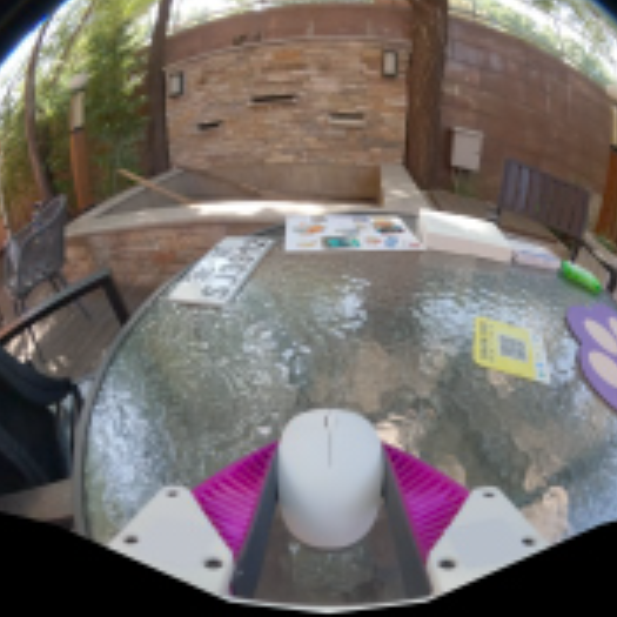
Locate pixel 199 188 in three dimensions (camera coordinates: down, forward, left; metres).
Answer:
(-1.523, 3.510, 1.383)

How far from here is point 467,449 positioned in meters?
0.189

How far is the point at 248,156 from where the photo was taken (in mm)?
3382

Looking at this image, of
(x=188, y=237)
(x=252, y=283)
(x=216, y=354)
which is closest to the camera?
(x=216, y=354)

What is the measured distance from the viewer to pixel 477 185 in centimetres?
298.8

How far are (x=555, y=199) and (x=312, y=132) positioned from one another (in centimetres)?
275.0

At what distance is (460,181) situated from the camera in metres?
3.027

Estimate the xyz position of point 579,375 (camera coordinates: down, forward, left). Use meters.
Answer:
(0.066, 0.231, -0.296)

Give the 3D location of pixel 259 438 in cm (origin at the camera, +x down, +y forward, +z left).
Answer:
(9.4, 20.9, 3.7)

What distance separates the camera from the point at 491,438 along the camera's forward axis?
193 millimetres

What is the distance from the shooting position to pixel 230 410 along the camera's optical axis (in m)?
0.230

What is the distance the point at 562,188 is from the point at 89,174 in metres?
5.253

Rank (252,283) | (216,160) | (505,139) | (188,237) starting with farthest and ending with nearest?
(216,160) > (505,139) > (188,237) > (252,283)

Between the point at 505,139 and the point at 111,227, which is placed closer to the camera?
the point at 111,227

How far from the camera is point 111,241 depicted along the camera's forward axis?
1.721 m

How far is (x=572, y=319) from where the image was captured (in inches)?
11.96

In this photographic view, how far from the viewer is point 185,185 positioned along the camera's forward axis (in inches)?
131.79

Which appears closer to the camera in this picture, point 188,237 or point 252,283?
point 252,283

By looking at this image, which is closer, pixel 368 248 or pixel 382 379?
pixel 382 379

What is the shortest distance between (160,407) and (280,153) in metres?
3.649

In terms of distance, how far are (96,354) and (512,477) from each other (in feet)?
5.822

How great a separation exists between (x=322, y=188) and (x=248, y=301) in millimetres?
3460

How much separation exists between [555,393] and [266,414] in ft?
0.894
